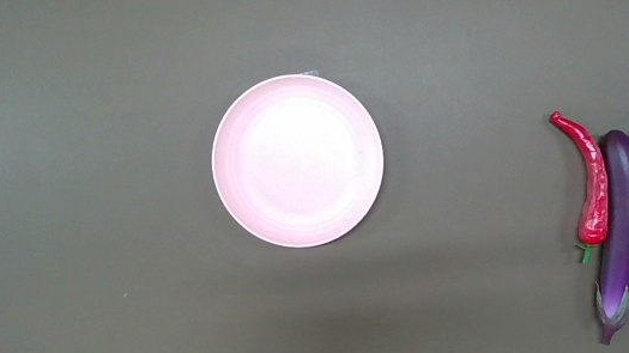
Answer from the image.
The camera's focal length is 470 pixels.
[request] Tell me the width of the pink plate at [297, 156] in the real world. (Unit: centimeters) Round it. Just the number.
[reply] 20
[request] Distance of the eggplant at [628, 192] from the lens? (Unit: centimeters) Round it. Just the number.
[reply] 51
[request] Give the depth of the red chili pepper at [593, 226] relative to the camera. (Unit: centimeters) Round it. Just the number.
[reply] 52
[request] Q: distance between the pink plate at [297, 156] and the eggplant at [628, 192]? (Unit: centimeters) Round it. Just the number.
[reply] 37
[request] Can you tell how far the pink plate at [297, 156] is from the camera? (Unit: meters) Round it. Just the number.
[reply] 0.55
